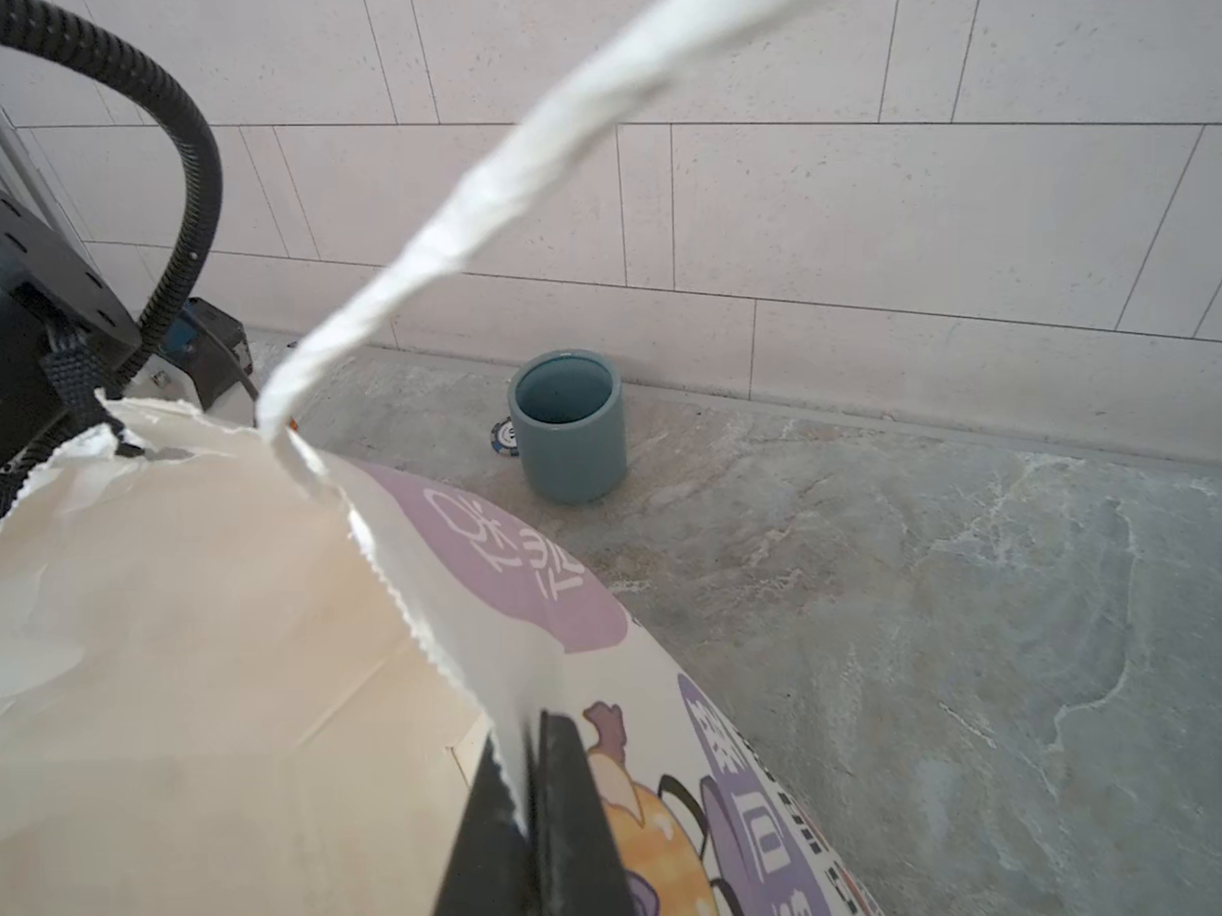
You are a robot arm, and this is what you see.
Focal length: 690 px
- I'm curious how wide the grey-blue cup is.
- 7.1 cm.
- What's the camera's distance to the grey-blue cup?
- 49.0 cm.
